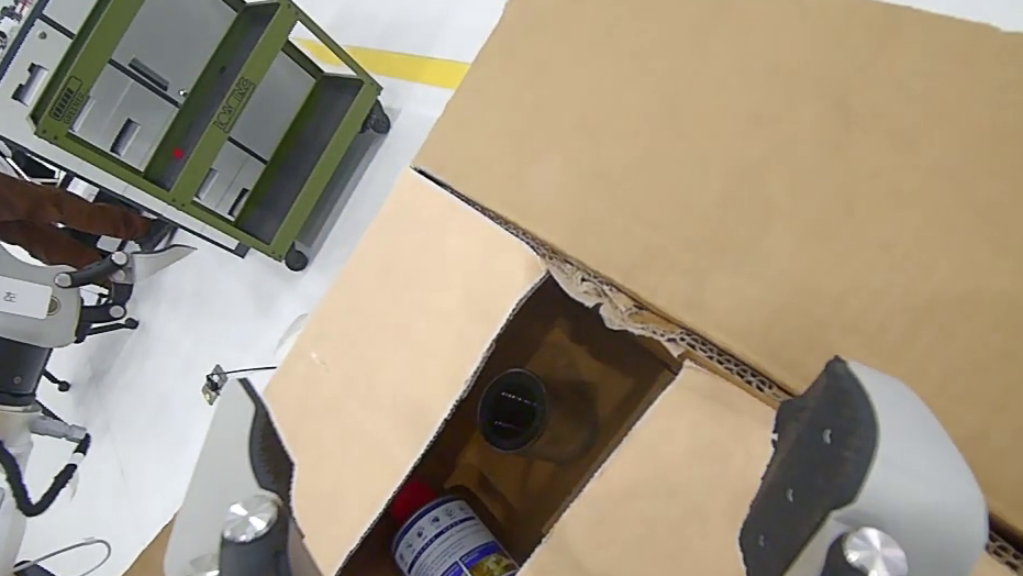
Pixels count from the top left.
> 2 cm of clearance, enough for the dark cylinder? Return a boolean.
false
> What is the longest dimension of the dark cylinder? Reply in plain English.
Somewhere around 8.1 cm.
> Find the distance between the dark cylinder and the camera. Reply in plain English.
About 33.2 cm.
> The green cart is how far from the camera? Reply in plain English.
Maybe 151.0 cm.
